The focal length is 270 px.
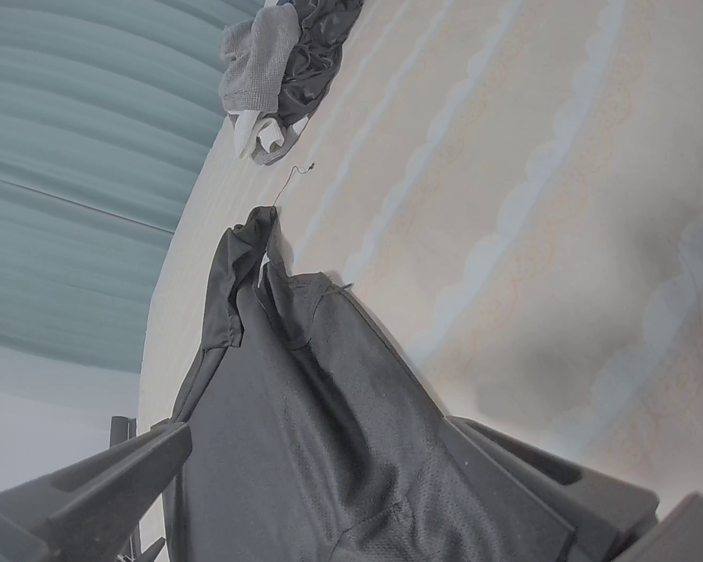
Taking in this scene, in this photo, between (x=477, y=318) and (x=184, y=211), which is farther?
(x=184, y=211)

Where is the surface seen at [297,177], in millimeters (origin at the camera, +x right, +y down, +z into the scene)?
(-59, -118, 296)

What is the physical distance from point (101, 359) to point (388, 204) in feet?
9.455

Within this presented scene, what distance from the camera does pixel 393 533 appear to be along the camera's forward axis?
10.2cm

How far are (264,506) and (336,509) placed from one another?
0.113 m

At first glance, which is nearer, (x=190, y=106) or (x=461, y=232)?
(x=461, y=232)

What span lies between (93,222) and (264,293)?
5.884 feet

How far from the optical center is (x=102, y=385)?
175.7cm

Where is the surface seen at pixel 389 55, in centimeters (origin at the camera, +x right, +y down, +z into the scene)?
(4.5, -22.3, 22.9)

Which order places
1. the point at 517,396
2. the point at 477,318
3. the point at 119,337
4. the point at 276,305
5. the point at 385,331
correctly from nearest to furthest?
the point at 517,396 < the point at 477,318 < the point at 385,331 < the point at 276,305 < the point at 119,337

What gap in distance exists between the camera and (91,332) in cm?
160.7

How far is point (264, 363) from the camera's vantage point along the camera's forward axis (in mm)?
194

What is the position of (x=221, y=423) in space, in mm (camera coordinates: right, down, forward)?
(-150, 171, 277)

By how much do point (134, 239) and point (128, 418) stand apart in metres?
1.643

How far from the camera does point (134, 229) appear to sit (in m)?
1.369

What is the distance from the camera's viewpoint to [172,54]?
930mm

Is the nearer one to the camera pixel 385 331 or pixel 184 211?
pixel 385 331

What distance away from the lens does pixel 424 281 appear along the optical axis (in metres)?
0.150

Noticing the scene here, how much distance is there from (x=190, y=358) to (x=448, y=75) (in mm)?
533

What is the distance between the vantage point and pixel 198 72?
1049 mm

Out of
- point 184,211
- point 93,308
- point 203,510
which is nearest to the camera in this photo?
point 203,510

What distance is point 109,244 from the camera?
1.329m

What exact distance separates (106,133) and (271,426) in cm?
169.3
